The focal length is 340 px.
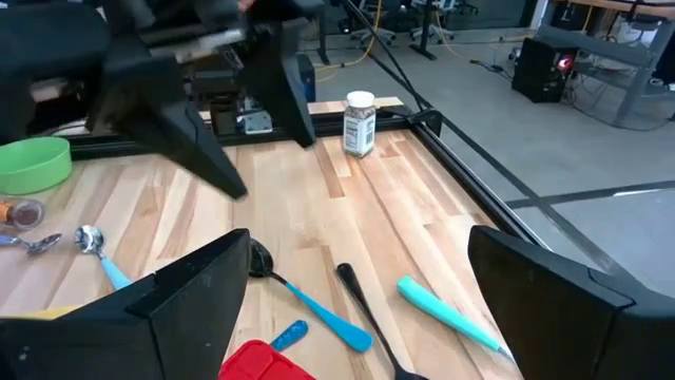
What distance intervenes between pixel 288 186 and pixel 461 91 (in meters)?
3.358

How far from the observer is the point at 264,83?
8.90 inches

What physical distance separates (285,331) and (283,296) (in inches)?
1.77

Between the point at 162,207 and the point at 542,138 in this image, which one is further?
the point at 542,138

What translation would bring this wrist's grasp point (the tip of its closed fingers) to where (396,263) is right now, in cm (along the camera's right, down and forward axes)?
(6.1, 7.0, 29.9)

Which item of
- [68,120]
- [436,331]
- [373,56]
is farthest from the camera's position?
[373,56]

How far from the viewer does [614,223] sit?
70.48 inches

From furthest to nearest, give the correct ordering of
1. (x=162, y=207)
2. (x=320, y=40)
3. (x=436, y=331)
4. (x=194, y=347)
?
1. (x=320, y=40)
2. (x=162, y=207)
3. (x=436, y=331)
4. (x=194, y=347)

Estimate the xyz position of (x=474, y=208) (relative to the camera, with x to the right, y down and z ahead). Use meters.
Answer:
(0.199, 0.029, 0.494)

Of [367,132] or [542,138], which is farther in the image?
[542,138]

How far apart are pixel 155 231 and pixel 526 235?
0.477 meters

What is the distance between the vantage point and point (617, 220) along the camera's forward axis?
5.927 ft

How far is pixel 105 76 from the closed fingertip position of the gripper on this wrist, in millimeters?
119

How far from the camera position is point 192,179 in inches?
21.96

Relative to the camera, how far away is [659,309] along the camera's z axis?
0.061 meters

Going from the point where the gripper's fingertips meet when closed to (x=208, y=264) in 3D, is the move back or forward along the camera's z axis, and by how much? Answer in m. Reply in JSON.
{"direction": "back", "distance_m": 0.029}

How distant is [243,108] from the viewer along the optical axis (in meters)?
0.669

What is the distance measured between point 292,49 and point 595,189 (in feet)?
7.912

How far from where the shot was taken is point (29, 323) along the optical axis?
0.128ft

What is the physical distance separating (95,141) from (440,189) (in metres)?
0.627

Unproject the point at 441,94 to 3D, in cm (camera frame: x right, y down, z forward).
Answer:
(103.8, -92.1, 337.7)

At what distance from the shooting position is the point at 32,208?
45.7 cm

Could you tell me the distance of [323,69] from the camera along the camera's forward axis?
393.8cm

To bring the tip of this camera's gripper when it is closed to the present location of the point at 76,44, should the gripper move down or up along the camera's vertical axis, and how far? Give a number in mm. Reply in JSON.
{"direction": "up", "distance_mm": 70}

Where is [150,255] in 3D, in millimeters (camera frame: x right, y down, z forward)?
(-227, 83, 419)

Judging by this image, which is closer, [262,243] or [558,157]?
[262,243]
